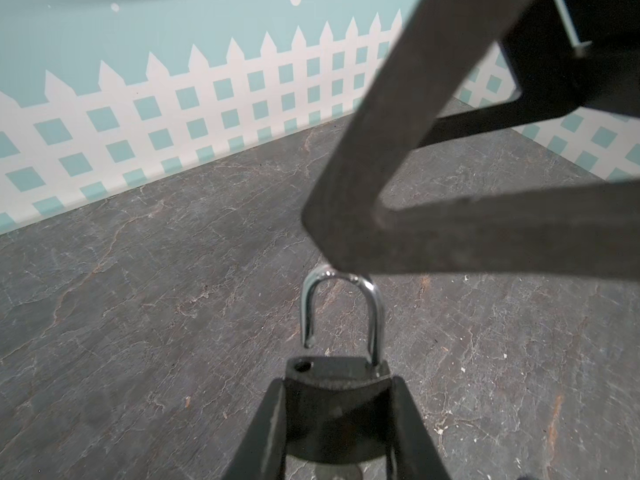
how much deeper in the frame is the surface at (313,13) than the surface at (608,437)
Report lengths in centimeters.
23.4 cm
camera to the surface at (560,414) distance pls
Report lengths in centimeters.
28.4 cm
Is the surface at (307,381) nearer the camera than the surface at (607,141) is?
yes
